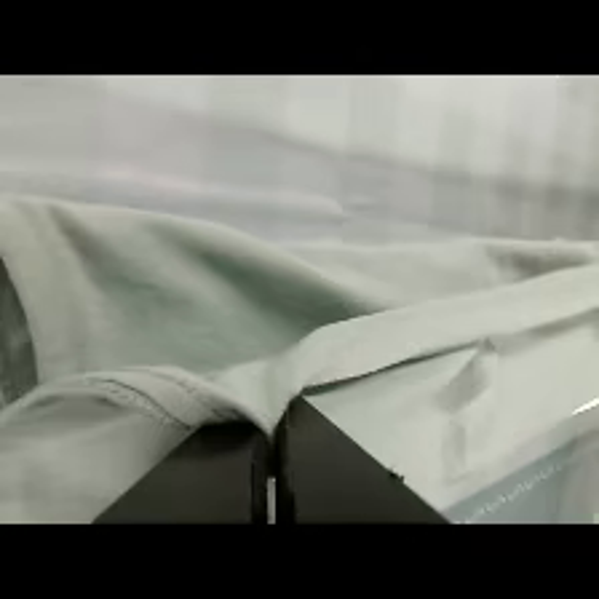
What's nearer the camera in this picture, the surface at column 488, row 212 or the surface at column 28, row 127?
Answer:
It's the surface at column 28, row 127.
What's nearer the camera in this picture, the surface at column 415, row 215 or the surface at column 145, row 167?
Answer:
It's the surface at column 145, row 167.
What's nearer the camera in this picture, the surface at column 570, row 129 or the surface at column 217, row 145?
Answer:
It's the surface at column 217, row 145.
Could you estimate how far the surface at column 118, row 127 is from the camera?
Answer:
Maybe 198 mm.
